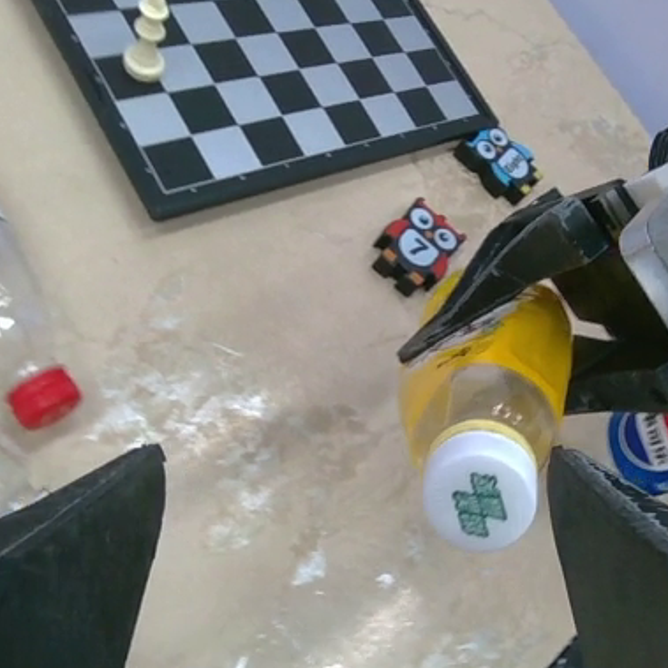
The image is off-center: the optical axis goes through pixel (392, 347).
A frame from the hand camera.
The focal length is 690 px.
How far is the yellow bottle from the closed-fingertip point along each camera axis (x right, y up, z forward)? Report x, y, z in millimeters, measured from the fingertips. -> (35, 10, 52)
